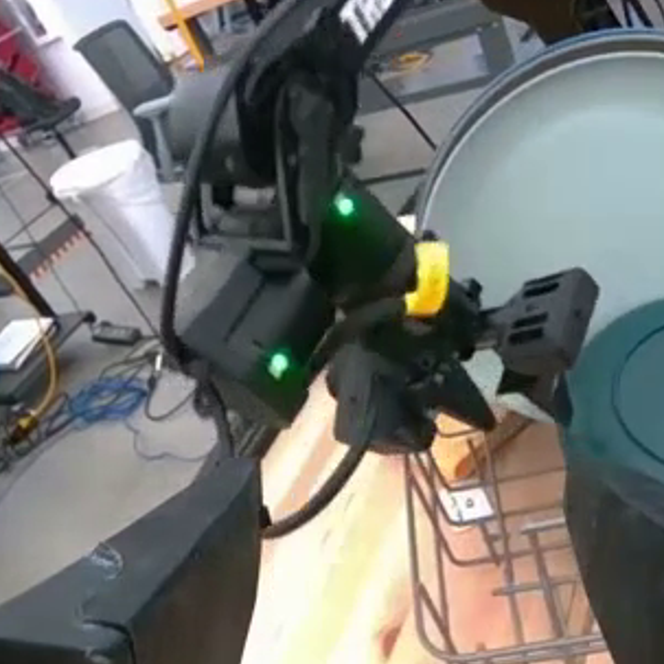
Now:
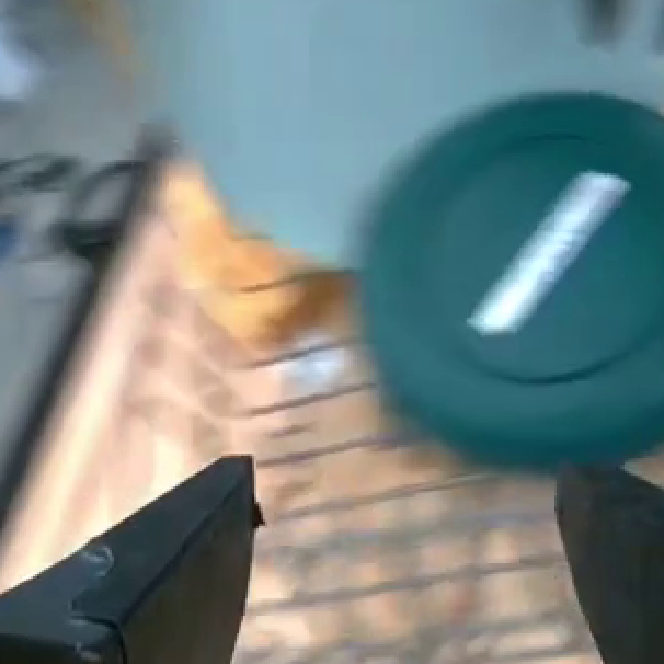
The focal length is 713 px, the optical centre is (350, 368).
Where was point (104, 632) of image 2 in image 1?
on the gripper
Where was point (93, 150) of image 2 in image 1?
hidden
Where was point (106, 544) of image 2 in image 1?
on the gripper
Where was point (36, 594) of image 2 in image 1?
on the gripper
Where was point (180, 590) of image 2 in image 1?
on the gripper
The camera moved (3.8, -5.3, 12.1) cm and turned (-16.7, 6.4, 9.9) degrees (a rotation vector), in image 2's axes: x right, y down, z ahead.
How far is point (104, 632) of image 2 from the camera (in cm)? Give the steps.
Match in image 1: it moves with the camera, so can't triangulate
Depth ≈ 5.8 cm
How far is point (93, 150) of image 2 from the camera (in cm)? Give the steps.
Match in image 1: hidden, so can't triangulate
Depth ≈ 235.2 cm
